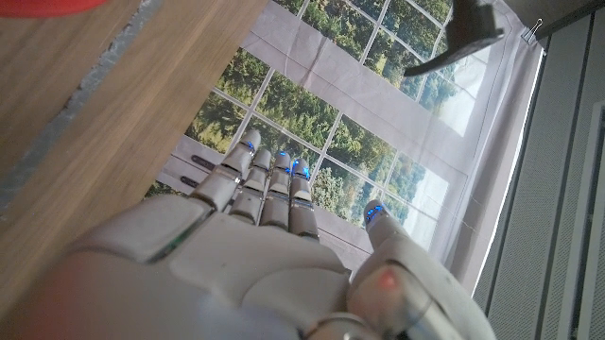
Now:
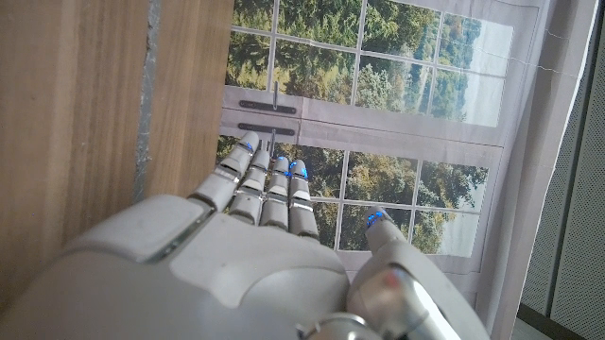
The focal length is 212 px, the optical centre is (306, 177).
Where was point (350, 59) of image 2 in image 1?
[313, 157]
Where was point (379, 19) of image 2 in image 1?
[347, 135]
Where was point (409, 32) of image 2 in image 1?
[369, 155]
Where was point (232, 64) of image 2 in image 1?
[199, 119]
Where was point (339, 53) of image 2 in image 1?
[306, 149]
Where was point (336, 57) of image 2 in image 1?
[301, 150]
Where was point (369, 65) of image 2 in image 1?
[329, 169]
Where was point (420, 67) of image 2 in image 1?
[371, 187]
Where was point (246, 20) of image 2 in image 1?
[230, 88]
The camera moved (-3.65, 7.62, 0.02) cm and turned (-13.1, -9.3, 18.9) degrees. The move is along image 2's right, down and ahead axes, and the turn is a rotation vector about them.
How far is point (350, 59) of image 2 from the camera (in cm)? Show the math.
Same point in image 1: (313, 157)
Lens distortion: small, but non-square pixels can throw off triangulation
Depth ≈ 49.3 cm
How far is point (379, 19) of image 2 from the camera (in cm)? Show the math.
Same point in image 1: (347, 135)
Lens distortion: small, but non-square pixels can throw off triangulation
Depth ≈ 49.3 cm
